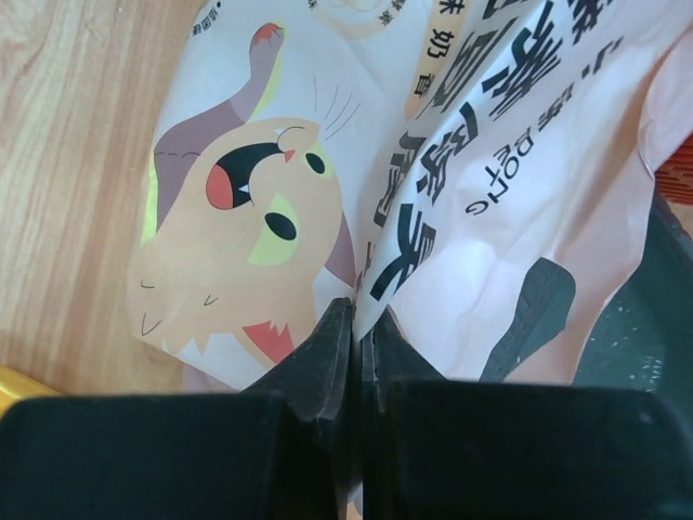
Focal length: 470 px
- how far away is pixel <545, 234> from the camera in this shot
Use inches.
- roughly 6.6 inches
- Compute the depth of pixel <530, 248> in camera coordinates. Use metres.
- roughly 0.166 metres
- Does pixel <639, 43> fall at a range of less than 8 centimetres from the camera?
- no
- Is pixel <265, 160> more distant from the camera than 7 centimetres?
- yes
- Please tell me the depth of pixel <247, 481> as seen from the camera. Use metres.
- roughly 0.033 metres
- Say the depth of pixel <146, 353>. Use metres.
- roughly 0.250 metres
